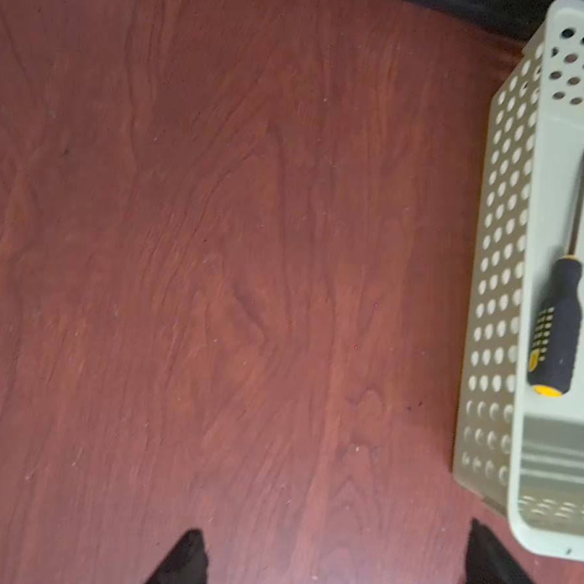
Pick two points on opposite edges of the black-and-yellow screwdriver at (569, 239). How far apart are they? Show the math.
Real size ≈ 18.5 cm
Edges: (546, 395), (582, 155)
Size in the image = √((582 − 546)² + (395 − 155)²) = 243 px
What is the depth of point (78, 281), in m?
0.27
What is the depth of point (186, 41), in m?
0.31
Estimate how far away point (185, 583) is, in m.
0.07
